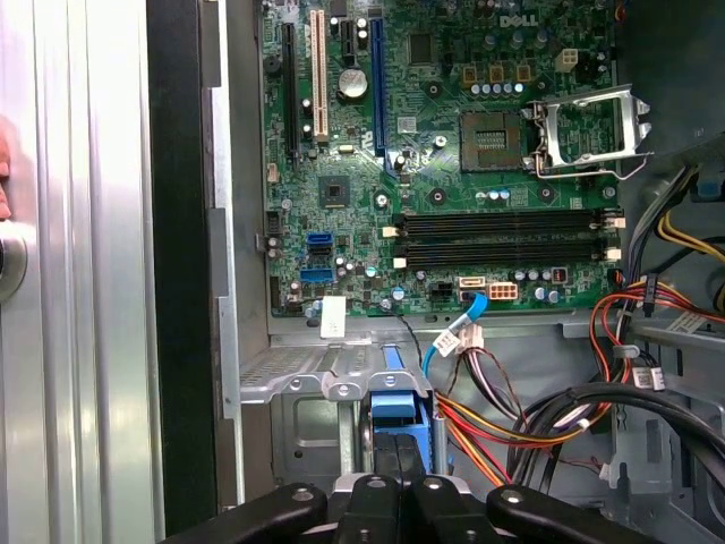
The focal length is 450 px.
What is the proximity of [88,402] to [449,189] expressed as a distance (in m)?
0.308

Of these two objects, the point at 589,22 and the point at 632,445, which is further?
the point at 589,22

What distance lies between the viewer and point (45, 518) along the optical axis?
0.332m

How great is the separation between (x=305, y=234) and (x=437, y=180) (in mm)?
99

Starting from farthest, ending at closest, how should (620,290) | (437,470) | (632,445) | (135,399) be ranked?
1. (135,399)
2. (620,290)
3. (632,445)
4. (437,470)

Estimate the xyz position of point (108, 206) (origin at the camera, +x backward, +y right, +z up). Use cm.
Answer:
(-33.4, -19.1, 5.3)

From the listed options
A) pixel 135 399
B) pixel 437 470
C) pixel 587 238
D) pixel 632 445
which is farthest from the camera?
pixel 135 399

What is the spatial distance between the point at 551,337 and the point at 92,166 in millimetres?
362

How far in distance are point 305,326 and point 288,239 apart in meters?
0.062

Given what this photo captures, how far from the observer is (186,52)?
0.157 m

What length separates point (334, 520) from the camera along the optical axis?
10.1cm

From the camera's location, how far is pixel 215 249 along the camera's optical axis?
16.2cm

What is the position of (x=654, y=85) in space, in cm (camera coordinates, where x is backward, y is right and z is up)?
(-27.8, 18.3, 12.1)

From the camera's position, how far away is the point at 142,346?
0.333 meters

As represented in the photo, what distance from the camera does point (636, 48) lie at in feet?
0.965

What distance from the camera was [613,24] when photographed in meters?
0.308

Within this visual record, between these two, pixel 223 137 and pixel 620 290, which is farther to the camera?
pixel 620 290

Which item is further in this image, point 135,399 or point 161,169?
point 135,399

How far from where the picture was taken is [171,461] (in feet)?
0.514

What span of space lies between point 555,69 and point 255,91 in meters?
0.208

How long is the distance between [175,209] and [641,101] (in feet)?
0.967

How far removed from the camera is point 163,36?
0.512ft

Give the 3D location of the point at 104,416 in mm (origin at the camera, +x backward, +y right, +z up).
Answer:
(-333, -194, -104)
